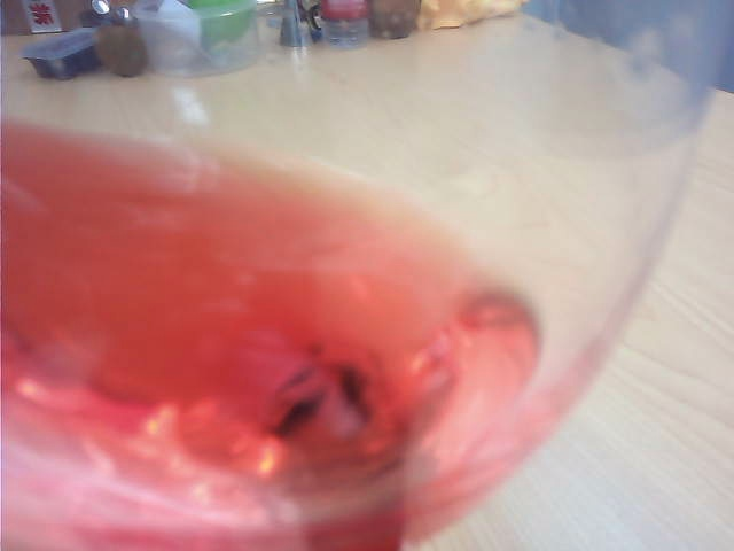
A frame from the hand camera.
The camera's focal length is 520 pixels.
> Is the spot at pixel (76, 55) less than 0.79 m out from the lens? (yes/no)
Yes.
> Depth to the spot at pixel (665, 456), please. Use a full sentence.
The depth of the spot at pixel (665, 456) is 0.210 m.
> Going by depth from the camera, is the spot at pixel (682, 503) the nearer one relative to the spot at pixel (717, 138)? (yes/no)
Yes.
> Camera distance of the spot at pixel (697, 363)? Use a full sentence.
The z-distance from the camera to the spot at pixel (697, 363) is 0.251 m.
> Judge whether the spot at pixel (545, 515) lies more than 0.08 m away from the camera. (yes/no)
Yes.
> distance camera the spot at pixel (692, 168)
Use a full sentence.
Seen from the camera, the spot at pixel (692, 168) lies at a depth of 0.431 m.
